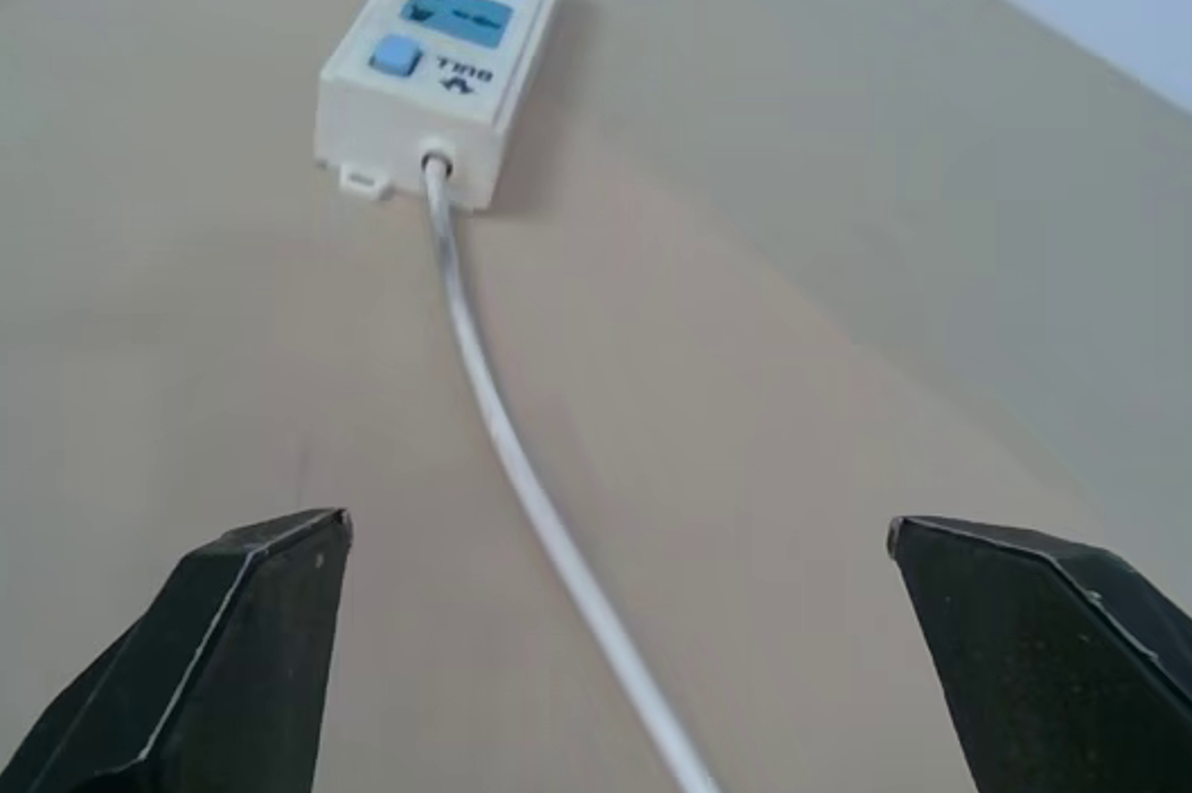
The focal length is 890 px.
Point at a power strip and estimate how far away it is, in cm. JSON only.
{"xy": [431, 70], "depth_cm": 27.5}
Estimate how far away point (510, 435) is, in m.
0.240
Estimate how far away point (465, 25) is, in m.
0.294
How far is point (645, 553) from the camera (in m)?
0.227
